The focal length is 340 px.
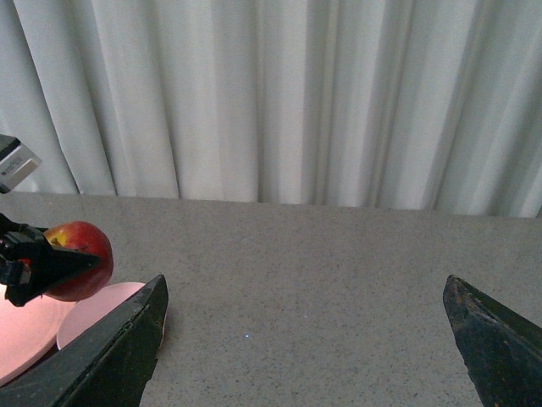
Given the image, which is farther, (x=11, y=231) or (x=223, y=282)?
(x=223, y=282)

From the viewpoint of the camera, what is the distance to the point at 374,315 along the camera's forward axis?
1.526 feet

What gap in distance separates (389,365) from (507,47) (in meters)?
0.562

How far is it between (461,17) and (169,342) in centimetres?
66.4

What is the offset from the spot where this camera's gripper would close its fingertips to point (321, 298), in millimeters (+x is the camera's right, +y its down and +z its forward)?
(65, 110, 393)

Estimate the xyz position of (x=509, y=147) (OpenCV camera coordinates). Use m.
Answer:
(0.457, -0.114, 0.642)

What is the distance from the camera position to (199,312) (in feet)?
1.542

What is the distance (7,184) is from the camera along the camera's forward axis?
283 mm

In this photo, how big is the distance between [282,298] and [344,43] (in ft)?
1.494

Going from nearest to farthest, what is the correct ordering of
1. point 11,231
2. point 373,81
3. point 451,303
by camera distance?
1. point 451,303
2. point 11,231
3. point 373,81

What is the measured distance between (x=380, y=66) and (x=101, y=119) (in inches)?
21.72

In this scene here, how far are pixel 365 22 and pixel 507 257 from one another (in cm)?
47.2

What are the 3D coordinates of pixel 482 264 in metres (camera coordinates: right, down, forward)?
(0.353, 0.096, 0.560)

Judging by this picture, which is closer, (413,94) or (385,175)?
(413,94)

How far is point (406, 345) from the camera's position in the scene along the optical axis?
42.2 cm

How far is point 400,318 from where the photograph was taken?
0.461 m

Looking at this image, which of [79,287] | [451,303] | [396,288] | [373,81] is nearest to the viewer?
[451,303]

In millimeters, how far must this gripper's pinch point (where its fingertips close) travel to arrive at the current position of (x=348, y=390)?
337

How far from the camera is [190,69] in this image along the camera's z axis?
1.998 ft

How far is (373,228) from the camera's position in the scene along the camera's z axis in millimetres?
653

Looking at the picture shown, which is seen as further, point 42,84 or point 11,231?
point 42,84

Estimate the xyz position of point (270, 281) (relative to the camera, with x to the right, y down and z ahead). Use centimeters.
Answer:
(-0.1, 11.5, 52.3)

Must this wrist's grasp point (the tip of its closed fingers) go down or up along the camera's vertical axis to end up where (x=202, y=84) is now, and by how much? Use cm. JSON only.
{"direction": "up", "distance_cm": 24.9}

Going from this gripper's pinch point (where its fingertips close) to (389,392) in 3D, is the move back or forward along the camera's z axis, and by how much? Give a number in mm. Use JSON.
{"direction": "forward", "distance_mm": 271}

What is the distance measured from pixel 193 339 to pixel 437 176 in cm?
57.3

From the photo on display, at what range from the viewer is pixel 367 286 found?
514 mm

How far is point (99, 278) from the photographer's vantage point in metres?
0.347
